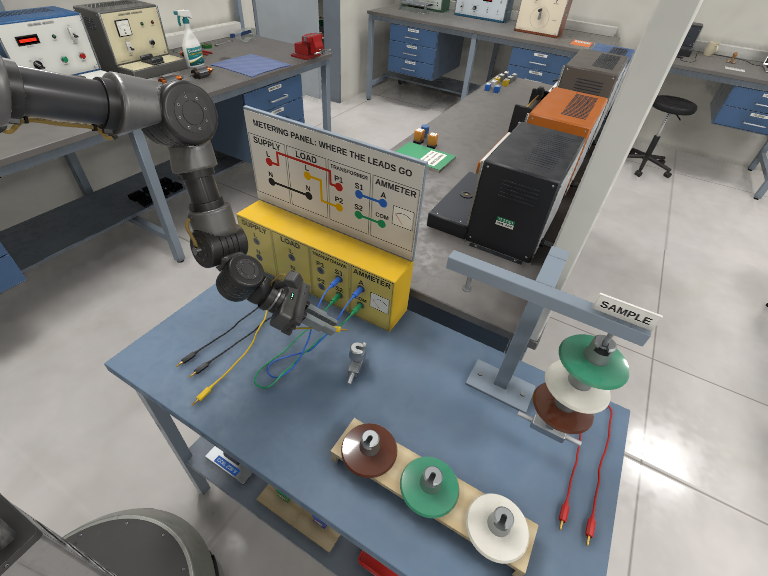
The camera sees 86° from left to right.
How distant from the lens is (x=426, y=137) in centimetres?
178.5

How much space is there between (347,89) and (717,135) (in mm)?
3572

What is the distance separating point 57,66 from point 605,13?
4166 mm

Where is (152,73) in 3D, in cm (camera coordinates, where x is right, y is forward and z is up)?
(-119.9, 212.5, 111.1)

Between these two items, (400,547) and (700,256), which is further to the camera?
(700,256)

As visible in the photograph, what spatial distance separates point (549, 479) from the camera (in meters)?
0.784

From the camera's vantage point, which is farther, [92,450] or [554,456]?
[92,450]

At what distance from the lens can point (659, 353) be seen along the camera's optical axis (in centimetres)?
204.4

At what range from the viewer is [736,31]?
130.79 inches

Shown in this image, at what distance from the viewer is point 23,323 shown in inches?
76.25

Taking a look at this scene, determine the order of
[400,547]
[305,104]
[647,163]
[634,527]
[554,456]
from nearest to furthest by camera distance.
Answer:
[400,547] < [554,456] < [634,527] < [647,163] < [305,104]

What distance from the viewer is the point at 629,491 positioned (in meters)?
1.533

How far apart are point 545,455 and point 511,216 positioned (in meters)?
0.606

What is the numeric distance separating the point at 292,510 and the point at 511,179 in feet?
3.599

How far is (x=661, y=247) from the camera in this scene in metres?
2.732

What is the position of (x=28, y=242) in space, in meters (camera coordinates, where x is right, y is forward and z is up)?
(-1.794, 2.070, 0.230)

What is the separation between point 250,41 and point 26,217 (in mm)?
1757

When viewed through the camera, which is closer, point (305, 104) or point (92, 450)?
point (92, 450)

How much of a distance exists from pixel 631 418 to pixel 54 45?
302.4cm

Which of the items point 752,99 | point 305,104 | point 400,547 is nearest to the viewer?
point 400,547

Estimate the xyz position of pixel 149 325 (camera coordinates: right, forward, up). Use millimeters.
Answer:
(-1129, 1975, -180)

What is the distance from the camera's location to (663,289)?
2412 millimetres

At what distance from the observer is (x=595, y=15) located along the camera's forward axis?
3712mm
